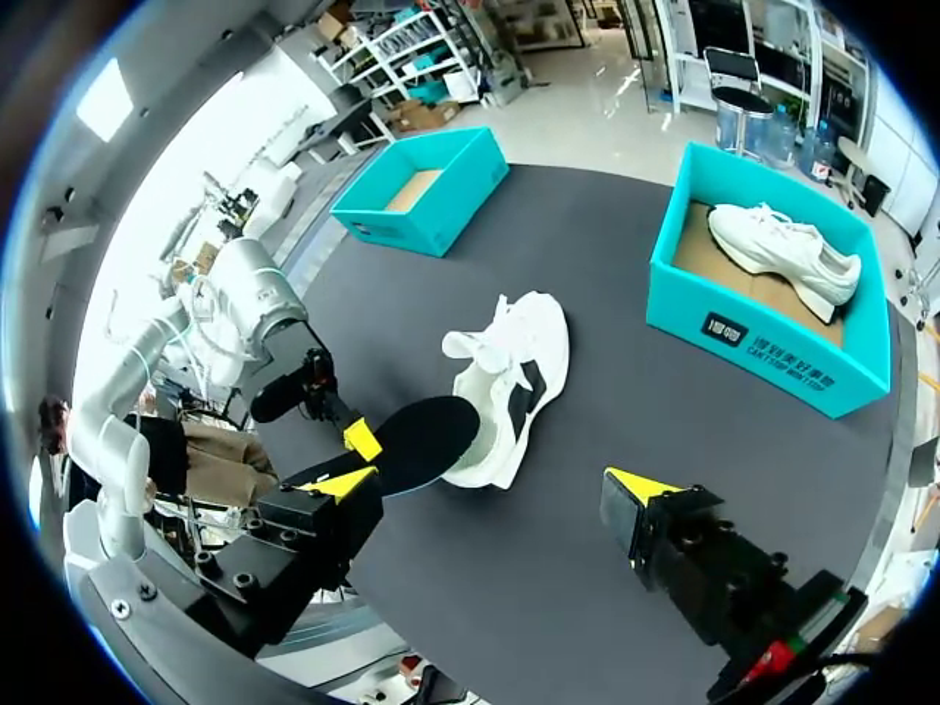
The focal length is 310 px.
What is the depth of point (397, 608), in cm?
38.5
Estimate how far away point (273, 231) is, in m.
1.35
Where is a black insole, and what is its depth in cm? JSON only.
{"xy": [426, 436], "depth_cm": 32.1}
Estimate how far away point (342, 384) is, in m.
0.61
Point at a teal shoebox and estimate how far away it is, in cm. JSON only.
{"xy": [749, 319], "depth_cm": 24.9}
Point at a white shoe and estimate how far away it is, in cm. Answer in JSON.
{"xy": [517, 373], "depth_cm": 36.8}
